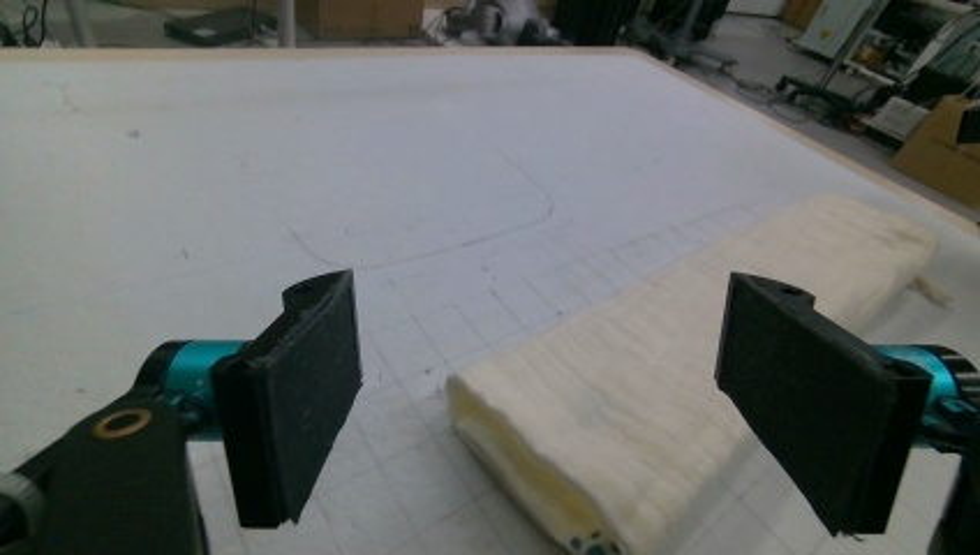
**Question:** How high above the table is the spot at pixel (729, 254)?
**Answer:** 2.6 centimeters

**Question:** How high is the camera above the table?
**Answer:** 14.7 centimeters

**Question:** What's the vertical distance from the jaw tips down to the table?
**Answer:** 7.1 centimeters

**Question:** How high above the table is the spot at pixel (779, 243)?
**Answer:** 2.8 centimeters

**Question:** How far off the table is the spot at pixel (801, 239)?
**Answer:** 2.9 centimeters

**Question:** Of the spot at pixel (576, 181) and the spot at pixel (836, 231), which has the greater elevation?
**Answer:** the spot at pixel (836, 231)

